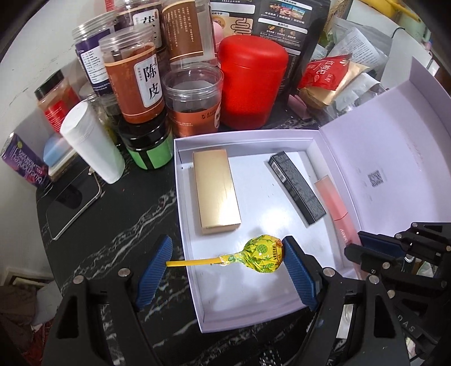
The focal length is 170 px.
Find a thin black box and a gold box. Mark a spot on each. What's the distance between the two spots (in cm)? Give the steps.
Thin black box: at (296, 187), depth ≈ 22.9 cm
Gold box: at (215, 190), depth ≈ 19.7 cm
Difference in the image plane ≈ 11.1 cm
Depth difference = 22.9 - 19.7 = 3.2 cm
Distance = √(difference in the image plane² + depth difference²) = √(11.1² + 3.2²) = 11.6 cm
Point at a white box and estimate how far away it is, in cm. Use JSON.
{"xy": [245, 316], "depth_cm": 14.5}
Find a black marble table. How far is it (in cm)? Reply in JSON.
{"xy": [123, 222], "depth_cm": 21.2}
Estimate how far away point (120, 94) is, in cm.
14.1
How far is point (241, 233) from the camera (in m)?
0.216
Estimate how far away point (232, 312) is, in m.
0.170
